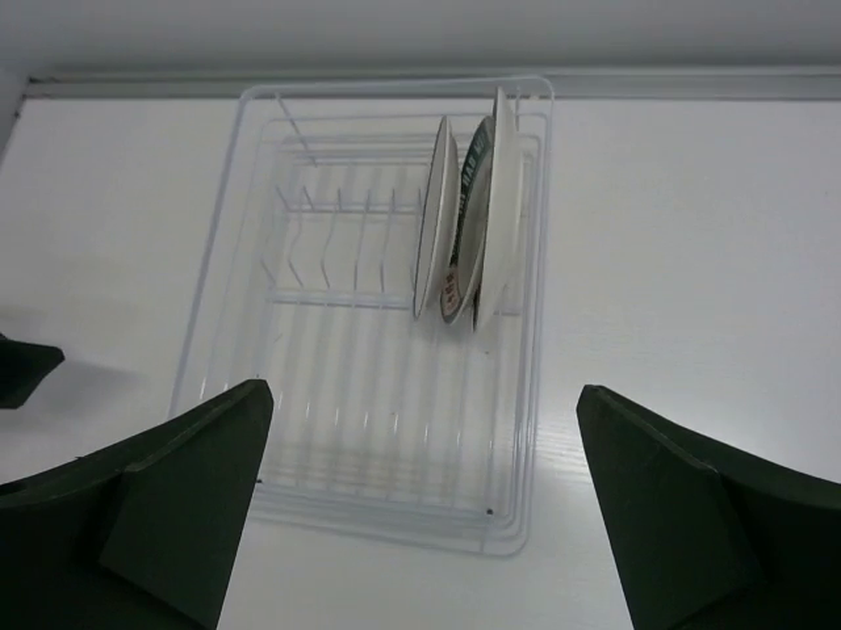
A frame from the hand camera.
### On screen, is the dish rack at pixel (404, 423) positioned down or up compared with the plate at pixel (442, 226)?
Down.

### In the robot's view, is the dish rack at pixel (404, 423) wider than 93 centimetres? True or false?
False.

